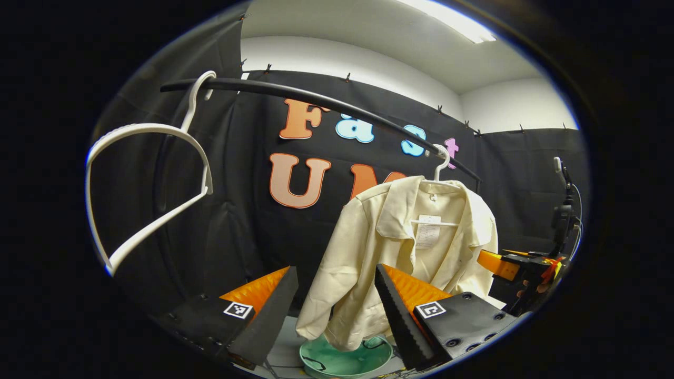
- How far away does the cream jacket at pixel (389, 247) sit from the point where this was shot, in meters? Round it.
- Close to 0.32 meters.
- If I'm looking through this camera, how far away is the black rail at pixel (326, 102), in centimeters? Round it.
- Roughly 19 centimeters.
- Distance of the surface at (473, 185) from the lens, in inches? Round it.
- 37 inches.
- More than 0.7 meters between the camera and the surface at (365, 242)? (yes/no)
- No
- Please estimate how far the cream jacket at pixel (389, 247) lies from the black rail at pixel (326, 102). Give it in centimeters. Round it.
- Estimated: 32 centimeters.
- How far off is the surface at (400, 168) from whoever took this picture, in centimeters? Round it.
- Approximately 91 centimeters.
